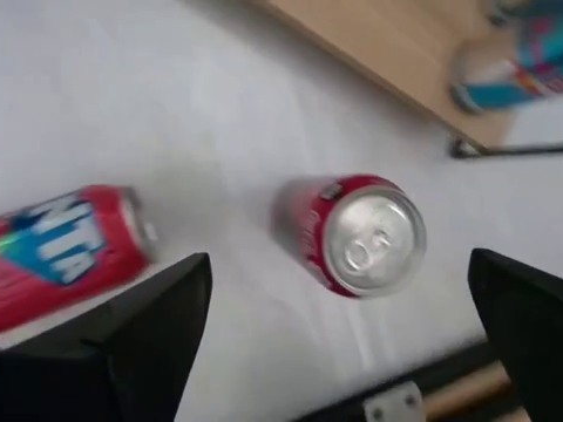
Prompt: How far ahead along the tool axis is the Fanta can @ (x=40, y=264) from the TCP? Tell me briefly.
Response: 3.3 in from the fingertips.

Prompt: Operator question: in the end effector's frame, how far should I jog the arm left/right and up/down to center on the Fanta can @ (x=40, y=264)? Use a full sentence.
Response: It's 5.9 in left and 1.7 in down in the gripper's frame.

